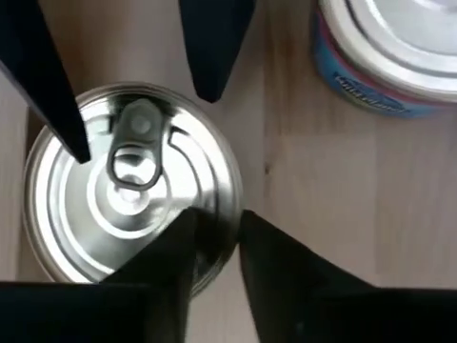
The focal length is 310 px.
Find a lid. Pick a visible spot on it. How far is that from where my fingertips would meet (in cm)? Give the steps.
Where the fingertips would meet: pixel (214, 228), depth ≈ 11.0 cm
Lid: pixel (94, 217), depth ≈ 10.6 cm
Forward = object depth − fingertip depth = 10.6 − 11.0 = -0.4 cm
Right of the fingertips ≈ -4.1 cm
Down from the fingertips ≈ -0.4 cm
Distance = √(forward² + right² + down²) = √((-0.4)² + (-4.1)² + (-0.4)²) = 4.1 cm
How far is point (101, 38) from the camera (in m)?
0.142
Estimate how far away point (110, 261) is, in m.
0.105
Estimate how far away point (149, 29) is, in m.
0.137
